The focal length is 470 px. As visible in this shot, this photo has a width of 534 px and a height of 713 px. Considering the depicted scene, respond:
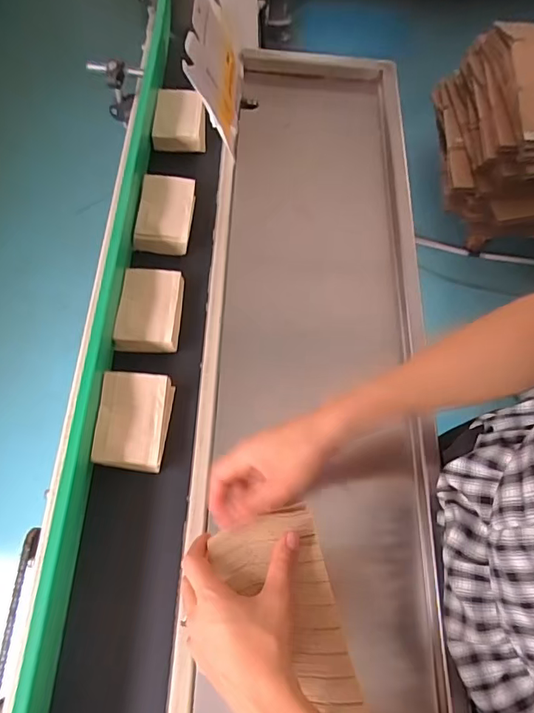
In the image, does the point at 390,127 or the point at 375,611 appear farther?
the point at 390,127

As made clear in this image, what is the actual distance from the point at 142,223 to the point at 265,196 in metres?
0.367

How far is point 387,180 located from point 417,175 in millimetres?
816

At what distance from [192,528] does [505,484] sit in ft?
0.995

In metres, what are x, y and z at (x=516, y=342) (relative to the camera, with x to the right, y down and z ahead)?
(0.202, -0.009, 0.386)

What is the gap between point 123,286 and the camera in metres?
0.593

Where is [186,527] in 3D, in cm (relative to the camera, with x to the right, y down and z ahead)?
(-8.4, 17.9, 47.4)

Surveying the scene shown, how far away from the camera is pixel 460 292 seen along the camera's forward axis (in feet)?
5.822

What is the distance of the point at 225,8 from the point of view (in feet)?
2.625

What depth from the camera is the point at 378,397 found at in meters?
0.404

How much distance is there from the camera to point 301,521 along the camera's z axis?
0.417m

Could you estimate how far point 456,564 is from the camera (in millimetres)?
372

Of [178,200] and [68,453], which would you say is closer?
[68,453]

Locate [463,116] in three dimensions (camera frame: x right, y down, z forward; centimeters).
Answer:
(68.5, -82.5, 174.8)

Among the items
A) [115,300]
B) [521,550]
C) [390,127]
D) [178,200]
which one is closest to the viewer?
[521,550]

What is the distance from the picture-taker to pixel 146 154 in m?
0.704

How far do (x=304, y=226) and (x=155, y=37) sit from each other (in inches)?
16.72

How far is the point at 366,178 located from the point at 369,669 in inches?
34.90

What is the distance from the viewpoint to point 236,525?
1.347 feet

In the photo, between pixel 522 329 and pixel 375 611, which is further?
pixel 375 611

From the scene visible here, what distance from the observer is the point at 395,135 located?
0.974m

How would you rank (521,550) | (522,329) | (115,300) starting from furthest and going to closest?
(115,300)
(522,329)
(521,550)

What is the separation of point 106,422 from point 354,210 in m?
0.788
